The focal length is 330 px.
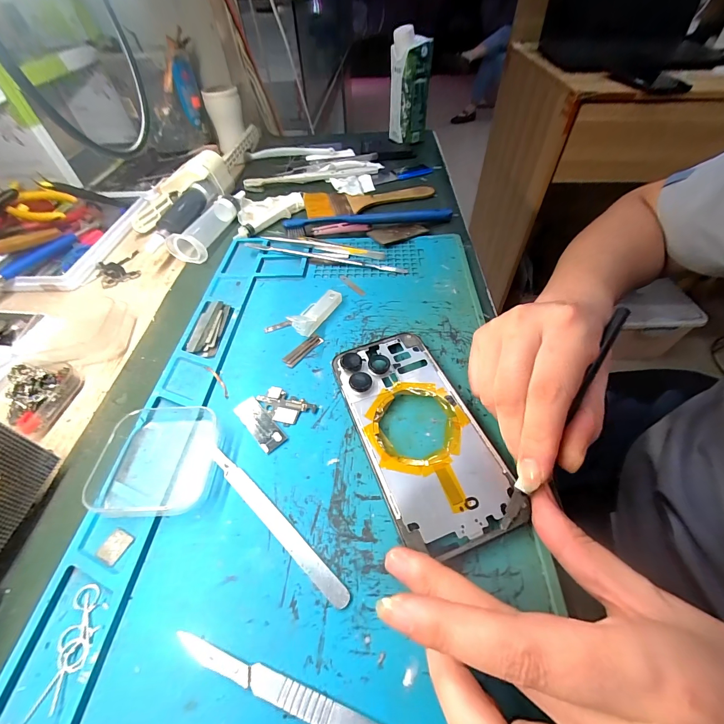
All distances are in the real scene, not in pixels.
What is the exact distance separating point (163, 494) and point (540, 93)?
1051 millimetres

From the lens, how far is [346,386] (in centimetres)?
22.5

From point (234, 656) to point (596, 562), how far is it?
166 mm

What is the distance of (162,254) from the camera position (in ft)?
1.184

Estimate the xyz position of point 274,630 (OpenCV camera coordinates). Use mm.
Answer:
(-40, 123, 151)

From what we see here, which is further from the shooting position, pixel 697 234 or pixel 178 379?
pixel 697 234

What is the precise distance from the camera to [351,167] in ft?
1.517

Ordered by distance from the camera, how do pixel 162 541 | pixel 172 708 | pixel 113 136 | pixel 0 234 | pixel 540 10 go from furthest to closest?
pixel 540 10 > pixel 113 136 > pixel 0 234 > pixel 162 541 > pixel 172 708

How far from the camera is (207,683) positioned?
0.141m

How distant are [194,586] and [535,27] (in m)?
1.478

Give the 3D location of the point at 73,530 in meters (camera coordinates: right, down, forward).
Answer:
(-0.158, 0.093, 0.181)

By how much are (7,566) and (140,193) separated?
43.6 cm

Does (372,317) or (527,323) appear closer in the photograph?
(527,323)

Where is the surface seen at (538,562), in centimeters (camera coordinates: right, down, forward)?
(8.7, 9.9, 16.2)

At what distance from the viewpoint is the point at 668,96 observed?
60.6cm

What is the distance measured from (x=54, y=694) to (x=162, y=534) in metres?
0.065

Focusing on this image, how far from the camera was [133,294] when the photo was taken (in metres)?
0.323

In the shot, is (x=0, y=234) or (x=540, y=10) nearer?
(x=0, y=234)

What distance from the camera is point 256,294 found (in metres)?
0.312

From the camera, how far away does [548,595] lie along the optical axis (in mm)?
154

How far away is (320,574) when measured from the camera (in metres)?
0.163

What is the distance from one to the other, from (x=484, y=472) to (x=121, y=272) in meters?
0.392

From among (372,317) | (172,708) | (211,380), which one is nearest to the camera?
(172,708)
